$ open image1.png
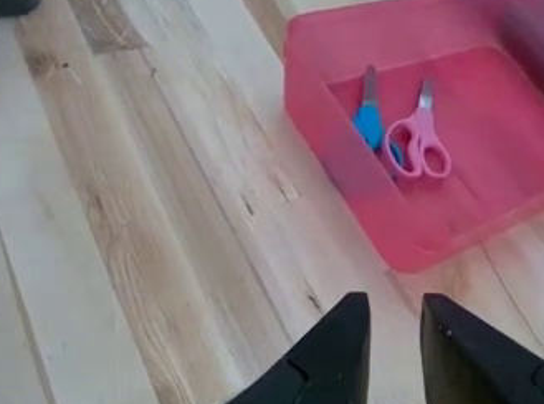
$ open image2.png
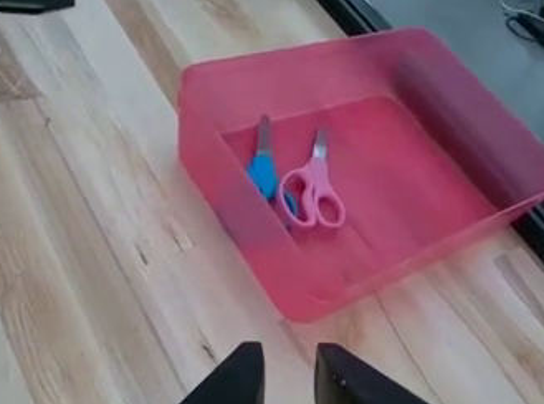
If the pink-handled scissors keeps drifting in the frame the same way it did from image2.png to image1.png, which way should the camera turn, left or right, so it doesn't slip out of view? right
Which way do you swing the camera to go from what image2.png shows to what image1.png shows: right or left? left
